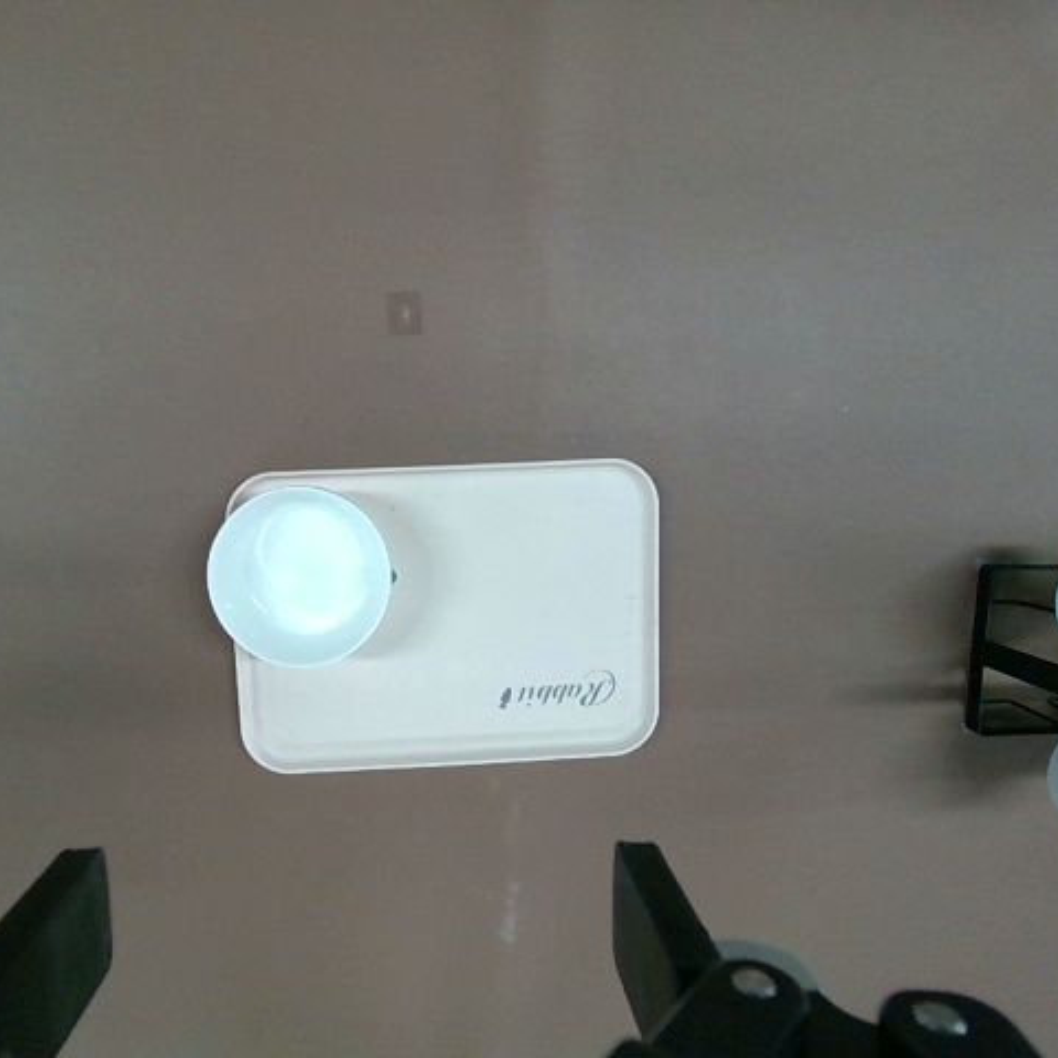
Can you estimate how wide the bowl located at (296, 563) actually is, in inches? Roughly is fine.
approximately 5in
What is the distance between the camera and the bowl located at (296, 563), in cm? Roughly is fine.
approximately 59cm
